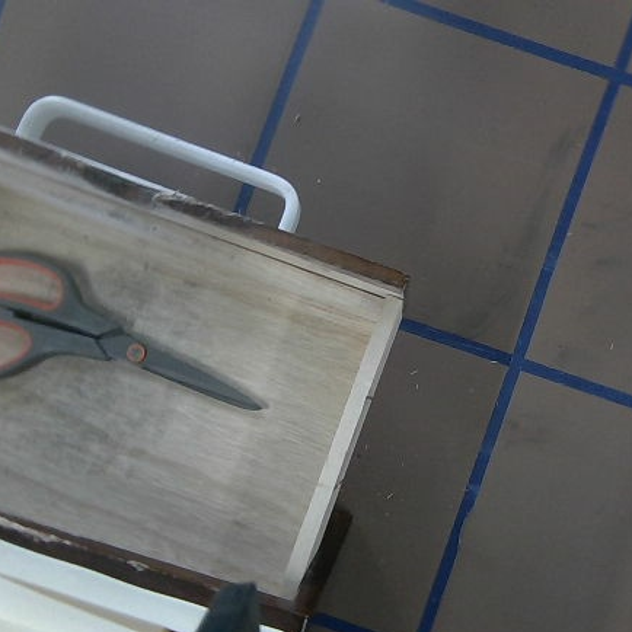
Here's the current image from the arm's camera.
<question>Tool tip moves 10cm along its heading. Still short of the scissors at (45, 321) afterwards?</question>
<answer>Yes.</answer>
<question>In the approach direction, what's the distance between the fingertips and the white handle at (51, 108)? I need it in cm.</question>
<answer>24.3cm.</answer>
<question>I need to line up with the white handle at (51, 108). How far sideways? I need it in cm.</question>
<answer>Left: 21.9cm.</answer>
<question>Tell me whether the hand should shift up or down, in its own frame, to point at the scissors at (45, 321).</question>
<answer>Up.</answer>
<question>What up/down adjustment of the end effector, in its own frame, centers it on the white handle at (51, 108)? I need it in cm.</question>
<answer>Up: 17.3cm.</answer>
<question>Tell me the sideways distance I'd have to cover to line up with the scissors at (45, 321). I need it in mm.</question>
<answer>Left: 233mm.</answer>
